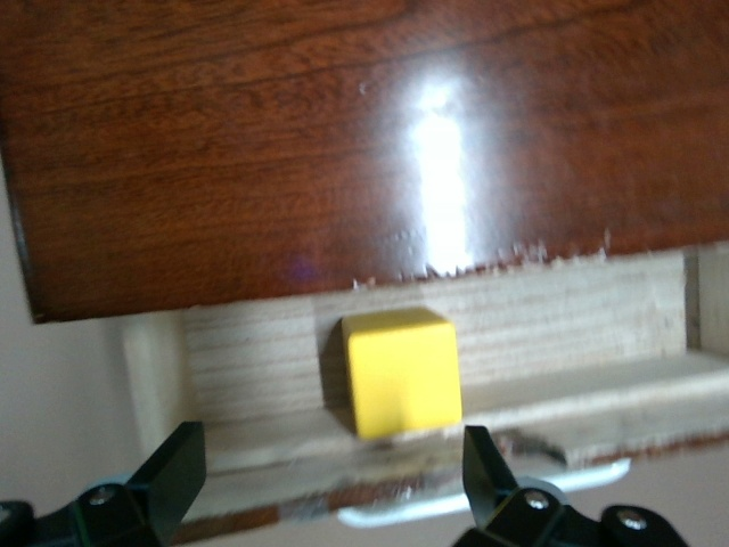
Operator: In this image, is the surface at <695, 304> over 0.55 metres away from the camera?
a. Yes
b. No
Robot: b. No
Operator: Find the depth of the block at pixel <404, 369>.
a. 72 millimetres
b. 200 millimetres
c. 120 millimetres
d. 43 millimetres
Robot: b. 200 millimetres
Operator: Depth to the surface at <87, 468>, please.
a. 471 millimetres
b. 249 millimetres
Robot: b. 249 millimetres
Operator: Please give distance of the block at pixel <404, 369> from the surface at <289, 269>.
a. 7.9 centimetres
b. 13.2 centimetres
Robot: a. 7.9 centimetres
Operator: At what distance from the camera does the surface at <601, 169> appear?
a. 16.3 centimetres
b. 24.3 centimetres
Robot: a. 16.3 centimetres
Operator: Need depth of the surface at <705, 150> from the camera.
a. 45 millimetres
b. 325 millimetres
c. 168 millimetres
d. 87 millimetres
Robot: c. 168 millimetres
